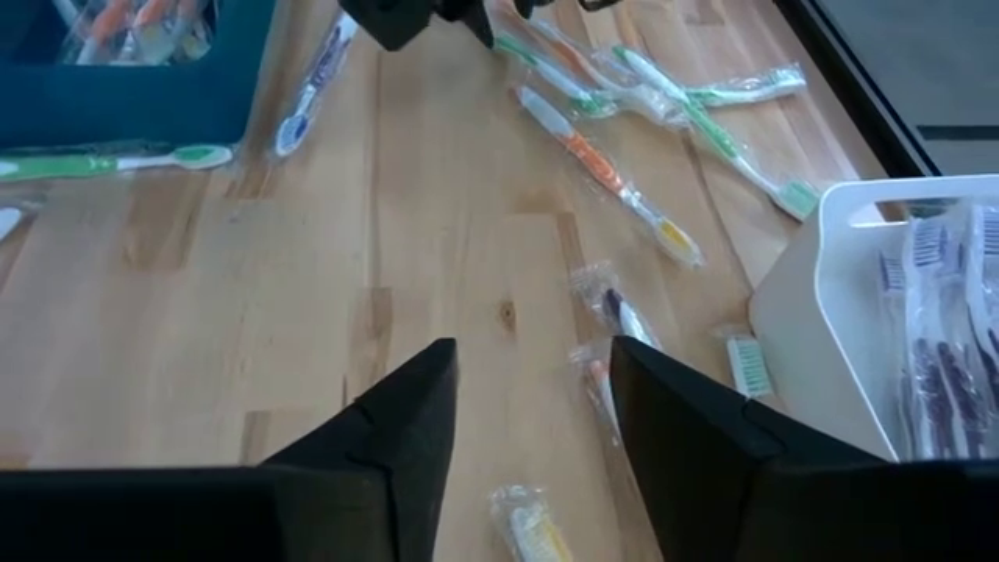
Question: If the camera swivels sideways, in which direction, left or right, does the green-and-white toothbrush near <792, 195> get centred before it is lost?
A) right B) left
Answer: A)

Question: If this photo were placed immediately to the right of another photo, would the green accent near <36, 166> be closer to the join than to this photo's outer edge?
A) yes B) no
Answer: A)

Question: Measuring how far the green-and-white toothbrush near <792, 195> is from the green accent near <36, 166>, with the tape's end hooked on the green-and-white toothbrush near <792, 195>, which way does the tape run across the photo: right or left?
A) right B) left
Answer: B)

